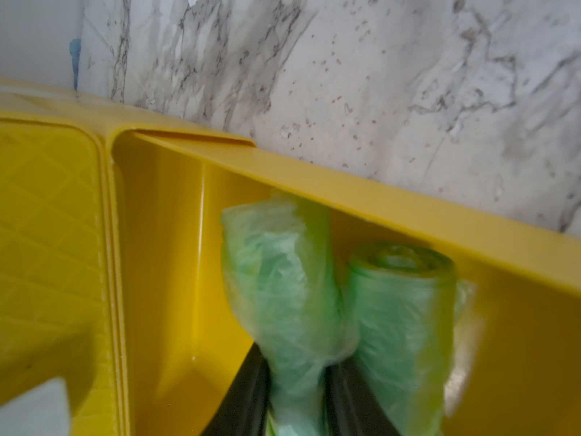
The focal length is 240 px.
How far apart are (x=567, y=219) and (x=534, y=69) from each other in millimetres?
46

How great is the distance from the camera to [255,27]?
0.129 m

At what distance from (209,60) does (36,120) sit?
0.370 ft

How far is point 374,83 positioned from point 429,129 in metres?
0.029

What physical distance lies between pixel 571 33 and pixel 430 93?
37 mm

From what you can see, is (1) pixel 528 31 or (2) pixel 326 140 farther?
(2) pixel 326 140

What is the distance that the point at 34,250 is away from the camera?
69 mm

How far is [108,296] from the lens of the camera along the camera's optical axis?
8.9 centimetres

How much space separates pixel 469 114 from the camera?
0.088m

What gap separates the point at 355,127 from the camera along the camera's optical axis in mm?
110

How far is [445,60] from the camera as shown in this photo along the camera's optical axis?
0.088 meters

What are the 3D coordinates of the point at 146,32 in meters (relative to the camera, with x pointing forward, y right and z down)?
(0.181, -0.107, -0.129)

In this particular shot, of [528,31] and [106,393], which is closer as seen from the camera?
[528,31]

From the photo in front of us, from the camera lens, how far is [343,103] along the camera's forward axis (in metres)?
0.111

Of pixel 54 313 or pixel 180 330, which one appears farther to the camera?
pixel 180 330

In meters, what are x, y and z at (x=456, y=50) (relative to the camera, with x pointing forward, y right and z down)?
(0.086, 0.059, -0.056)

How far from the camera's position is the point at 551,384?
88mm
